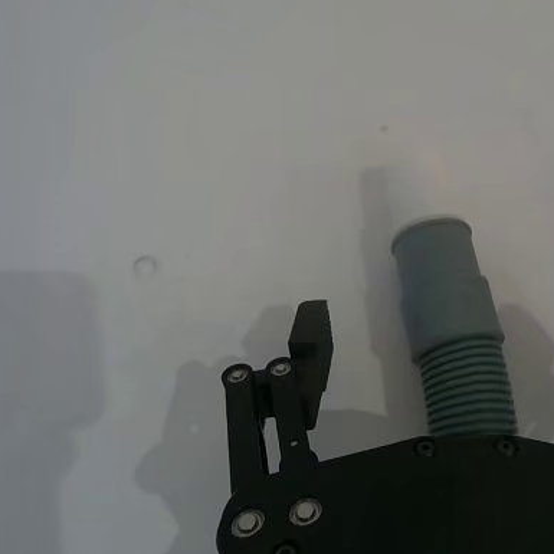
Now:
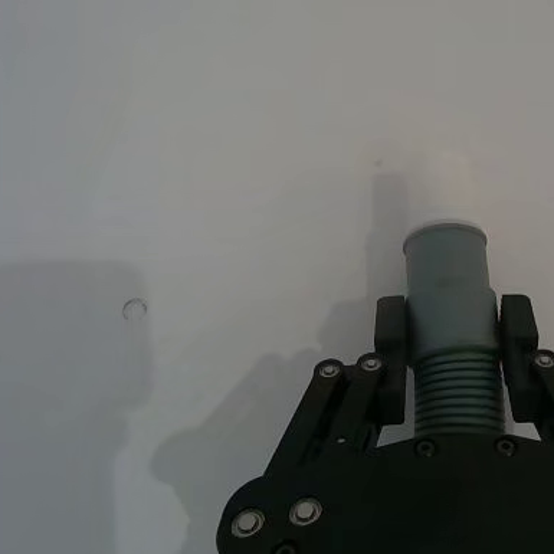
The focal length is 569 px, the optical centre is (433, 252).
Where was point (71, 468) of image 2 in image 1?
[108, 402]
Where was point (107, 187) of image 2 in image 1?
[130, 145]
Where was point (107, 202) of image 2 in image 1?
[130, 158]
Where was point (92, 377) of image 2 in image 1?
[124, 319]
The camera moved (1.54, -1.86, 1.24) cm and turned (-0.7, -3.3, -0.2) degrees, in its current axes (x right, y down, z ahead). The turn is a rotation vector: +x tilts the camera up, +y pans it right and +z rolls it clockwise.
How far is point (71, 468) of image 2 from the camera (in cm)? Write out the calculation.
In image 1: (108, 402)
Lens distortion: small
Corrected for the turn = (108, 402) rotated by (0.7, 3.3, 0.2) degrees = (151, 389)
Disparity in x = 151 - 71 = 80 px
Pixels from centre = 151 - 433 = -282 px
Depth = (focal length * move right - pixels from centre * move ahead) / disparity = (569 * 1.54 - (-282) * 1.24) / 80 = (876.26 - (-349.68)) / 80 = 1225.94 / 80 = 15.3 cm
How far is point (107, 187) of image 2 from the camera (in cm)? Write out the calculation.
In image 1: (130, 145)
Lens distortion: small
Corrected for the turn = (130, 145) rotated by (0.7, 3.3, 0.2) degrees = (171, 140)
Disparity in x = 171 - 107 = 64 px
Pixels from centre = 171 - 433 = -262 px
Depth = (focal length * move right - pixels from centre * move ahead) / disparity = (569 * 1.54 - (-262) * 1.24) / 64 = (876.26 - (-324.88)) / 64 = 1201.14 / 64 = 18.8 cm
